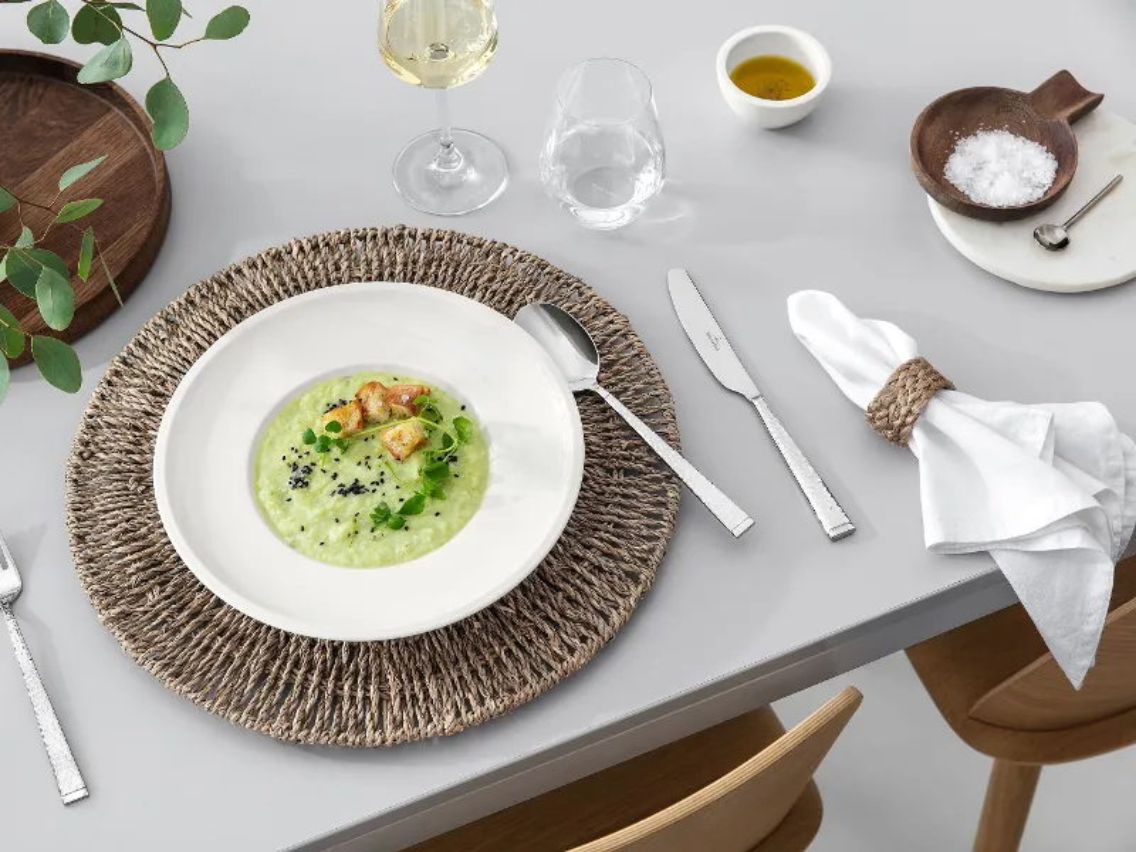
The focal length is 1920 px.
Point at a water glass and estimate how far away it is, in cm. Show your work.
Location: (604, 144)
Opposite edges: (601, 229), (605, 60)
Span in pixels = sqrt((605 - 601)^2 + (229 - 60)^2) = 169 px
Actual span: about 11.7 cm
Distance = focal length * actual span / span in pixels = 1920 * 11.7 / 169 = 132.9 cm
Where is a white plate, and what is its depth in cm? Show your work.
Location: (332, 351)
Opposite edges: (158, 487), (580, 428)
Span in pixels = sqrt((580 - 158)^2 + (487 - 428)^2) = 426 px
Actual span: about 26.9 cm
Distance = focal length * actual span / span in pixels = 1920 * 26.9 / 426 = 121.2 cm
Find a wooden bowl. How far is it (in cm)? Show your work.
Location: (1007, 115)
Opposite edges: (912, 165), (1104, 98)
Span in pixels = sqrt((1104 - 912)^2 + (165 - 98)^2) = 203 px
Actual span: about 14.5 cm
Distance = focal length * actual span / span in pixels = 1920 * 14.5 / 203 = 137.1 cm
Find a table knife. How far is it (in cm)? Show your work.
Location: (749, 389)
Opposite edges: (669, 273), (845, 534)
Span in pixels = sqrt((845 - 669)^2 + (534 - 273)^2) = 315 px
Actual span: about 21.2 cm
Distance = focal length * actual span / span in pixels = 1920 * 21.2 / 315 = 129.2 cm
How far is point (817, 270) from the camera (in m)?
1.34
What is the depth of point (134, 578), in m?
1.19
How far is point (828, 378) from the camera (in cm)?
129.4
